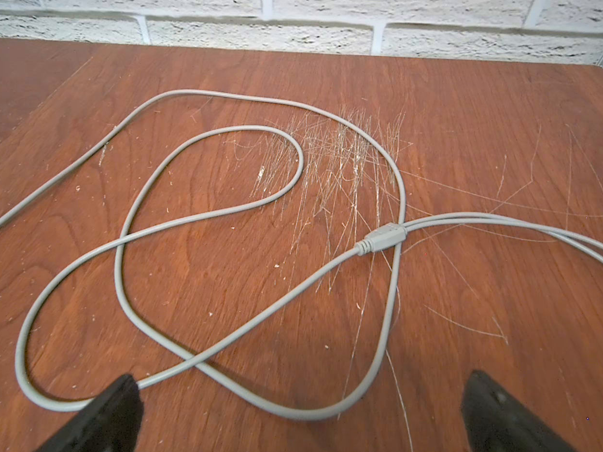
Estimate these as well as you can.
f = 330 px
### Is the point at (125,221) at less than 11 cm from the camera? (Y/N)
N

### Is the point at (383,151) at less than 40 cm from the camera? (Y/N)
Y

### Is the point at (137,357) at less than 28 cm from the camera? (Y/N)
Y

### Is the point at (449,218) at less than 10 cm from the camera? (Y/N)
N

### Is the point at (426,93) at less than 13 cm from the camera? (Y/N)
N

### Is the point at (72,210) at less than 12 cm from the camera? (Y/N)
N

